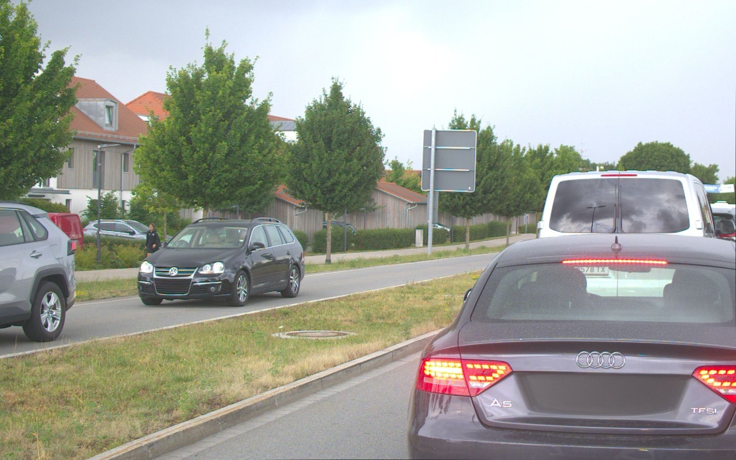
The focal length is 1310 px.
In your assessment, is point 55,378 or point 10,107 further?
point 10,107

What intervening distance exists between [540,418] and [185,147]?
33.8 meters

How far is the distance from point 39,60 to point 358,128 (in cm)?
2382

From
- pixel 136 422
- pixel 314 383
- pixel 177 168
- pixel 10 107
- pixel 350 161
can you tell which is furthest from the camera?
pixel 350 161

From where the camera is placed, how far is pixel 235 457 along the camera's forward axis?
8.33 meters

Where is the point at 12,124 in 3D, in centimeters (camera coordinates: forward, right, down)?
(2625, -706, -199)

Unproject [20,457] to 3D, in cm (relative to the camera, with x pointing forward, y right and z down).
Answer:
(790, -207, 139)

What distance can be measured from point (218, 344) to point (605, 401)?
9986 mm

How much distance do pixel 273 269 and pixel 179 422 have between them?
13.6 m

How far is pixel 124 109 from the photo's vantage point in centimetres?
7905

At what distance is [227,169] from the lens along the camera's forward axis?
38054 mm

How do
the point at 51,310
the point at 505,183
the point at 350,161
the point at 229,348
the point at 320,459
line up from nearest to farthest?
the point at 320,459
the point at 229,348
the point at 51,310
the point at 350,161
the point at 505,183

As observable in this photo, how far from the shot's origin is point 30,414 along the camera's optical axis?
951cm

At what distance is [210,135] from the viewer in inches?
1483

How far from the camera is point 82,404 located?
32.5 feet

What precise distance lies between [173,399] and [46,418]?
3.91 feet

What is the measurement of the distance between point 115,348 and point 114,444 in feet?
18.6

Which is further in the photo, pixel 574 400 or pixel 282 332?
pixel 282 332

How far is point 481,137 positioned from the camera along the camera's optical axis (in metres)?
60.4

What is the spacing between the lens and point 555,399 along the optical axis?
17.0ft

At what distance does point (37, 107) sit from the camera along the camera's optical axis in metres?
26.6

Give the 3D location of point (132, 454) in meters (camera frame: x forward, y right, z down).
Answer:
(7.91, -1.41, 1.37)

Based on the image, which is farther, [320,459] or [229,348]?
[229,348]
